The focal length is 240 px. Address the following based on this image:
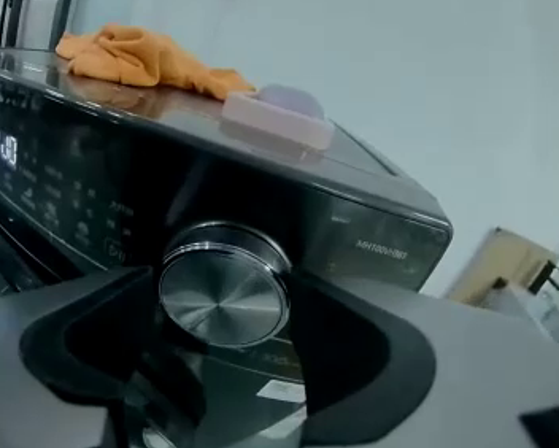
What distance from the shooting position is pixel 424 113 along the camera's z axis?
2.398 ft

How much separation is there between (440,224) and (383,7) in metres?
0.854

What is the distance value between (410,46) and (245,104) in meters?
0.815

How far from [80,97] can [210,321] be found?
5.26 inches

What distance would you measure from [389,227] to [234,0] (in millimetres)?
903

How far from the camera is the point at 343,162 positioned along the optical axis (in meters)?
0.150

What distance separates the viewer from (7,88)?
0.075m

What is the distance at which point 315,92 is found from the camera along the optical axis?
0.732m

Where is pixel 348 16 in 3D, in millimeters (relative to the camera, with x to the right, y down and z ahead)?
(264, -636, 595)

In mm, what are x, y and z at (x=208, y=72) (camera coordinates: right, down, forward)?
(-76, -169, 225)

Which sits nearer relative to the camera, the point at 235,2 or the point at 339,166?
the point at 339,166

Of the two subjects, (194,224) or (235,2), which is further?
(235,2)

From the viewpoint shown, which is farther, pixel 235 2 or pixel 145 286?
pixel 235 2

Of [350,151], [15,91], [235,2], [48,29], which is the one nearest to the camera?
[15,91]

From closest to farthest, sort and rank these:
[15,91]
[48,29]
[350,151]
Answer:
[15,91], [350,151], [48,29]

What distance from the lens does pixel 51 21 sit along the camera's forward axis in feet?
2.540

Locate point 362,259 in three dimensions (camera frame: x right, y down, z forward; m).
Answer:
(0.040, 0.018, 0.120)

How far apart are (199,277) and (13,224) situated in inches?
6.51

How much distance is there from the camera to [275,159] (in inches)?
4.11

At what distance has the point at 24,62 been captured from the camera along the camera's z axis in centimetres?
9.1

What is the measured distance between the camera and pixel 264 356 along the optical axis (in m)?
0.152

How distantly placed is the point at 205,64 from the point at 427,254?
884 mm

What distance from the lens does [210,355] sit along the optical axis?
6.00 inches
